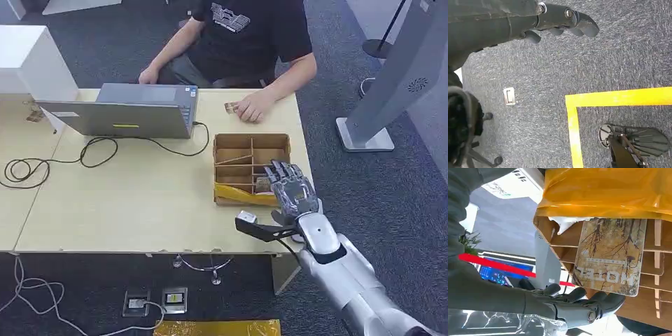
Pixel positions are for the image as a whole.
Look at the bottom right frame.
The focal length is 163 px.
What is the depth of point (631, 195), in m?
0.097
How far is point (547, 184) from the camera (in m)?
0.147
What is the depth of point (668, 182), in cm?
8.8
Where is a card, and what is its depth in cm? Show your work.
Location: (610, 255)
Edges: (577, 249), (642, 258)
Apparent size = sqrt((642 - 577)^2 + (258 - 249)^2) = 66 px
True size: about 5.1 cm
Depth = focal length * true size / apparent size = 163 * 5.1 / 66 = 12.6 cm
